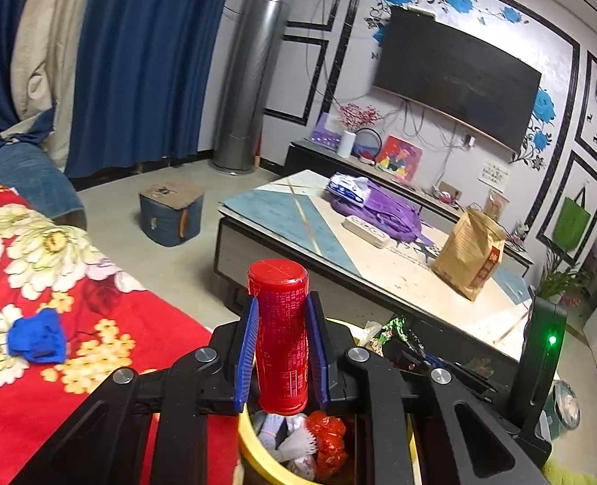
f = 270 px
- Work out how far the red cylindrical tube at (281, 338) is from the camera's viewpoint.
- 11.2 cm
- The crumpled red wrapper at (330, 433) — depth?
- 39.6 cm
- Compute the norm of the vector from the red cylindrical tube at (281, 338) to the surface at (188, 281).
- 109.3 cm
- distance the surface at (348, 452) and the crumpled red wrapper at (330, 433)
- 5.3 cm
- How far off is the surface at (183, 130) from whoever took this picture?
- 189.8 cm
